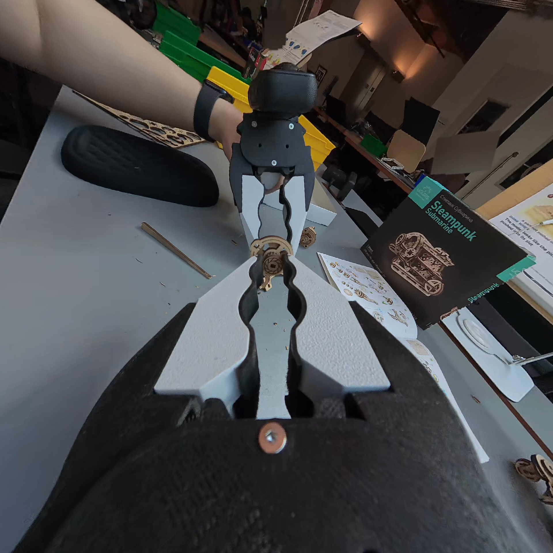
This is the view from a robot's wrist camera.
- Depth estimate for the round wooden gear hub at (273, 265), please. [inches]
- About 5.9 in.
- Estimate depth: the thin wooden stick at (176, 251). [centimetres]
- The thin wooden stick at (176, 251) sits about 25.3 cm away.
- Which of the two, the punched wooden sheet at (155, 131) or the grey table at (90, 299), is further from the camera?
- The farther one is the punched wooden sheet.
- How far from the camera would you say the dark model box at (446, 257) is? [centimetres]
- 35.9 cm or so.
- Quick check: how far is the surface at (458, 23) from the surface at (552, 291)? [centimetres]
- About 637.9 cm apart.
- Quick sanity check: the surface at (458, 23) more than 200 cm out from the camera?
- Yes
